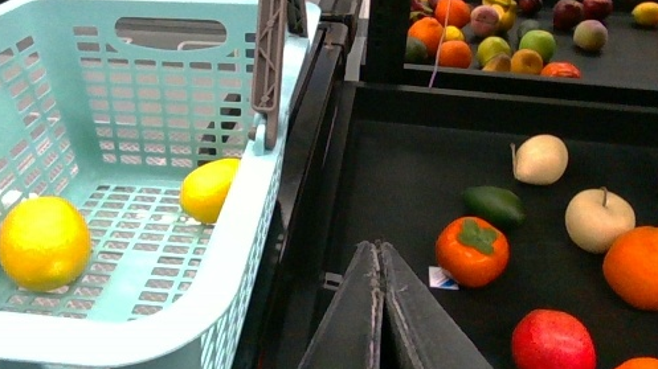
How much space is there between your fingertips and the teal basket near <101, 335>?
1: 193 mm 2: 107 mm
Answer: 2
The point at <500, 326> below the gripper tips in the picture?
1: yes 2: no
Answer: 1
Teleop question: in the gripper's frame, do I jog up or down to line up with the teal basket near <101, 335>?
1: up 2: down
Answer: 2
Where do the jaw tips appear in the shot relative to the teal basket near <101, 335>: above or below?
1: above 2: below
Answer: 1
